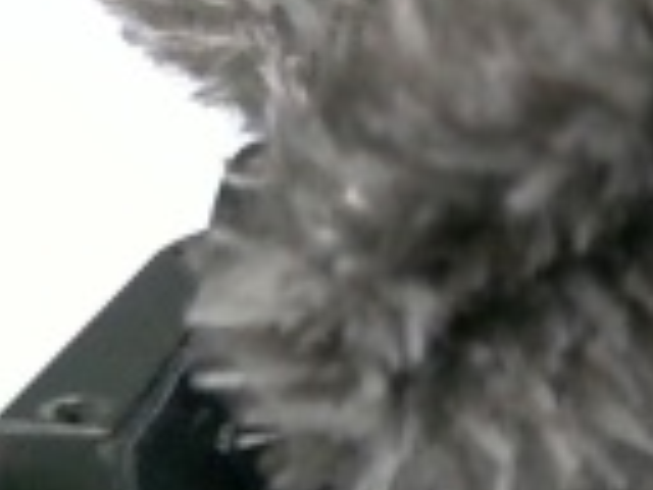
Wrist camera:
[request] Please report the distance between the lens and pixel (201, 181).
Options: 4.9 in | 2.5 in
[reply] 4.9 in
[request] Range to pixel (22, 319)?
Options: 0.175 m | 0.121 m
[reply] 0.121 m
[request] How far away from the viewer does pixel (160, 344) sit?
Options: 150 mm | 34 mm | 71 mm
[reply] 71 mm
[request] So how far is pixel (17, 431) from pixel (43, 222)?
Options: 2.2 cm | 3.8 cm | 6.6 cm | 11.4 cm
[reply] 6.6 cm
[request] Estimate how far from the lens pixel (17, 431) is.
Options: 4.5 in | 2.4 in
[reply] 2.4 in
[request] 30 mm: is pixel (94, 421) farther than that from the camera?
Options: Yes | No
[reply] Yes
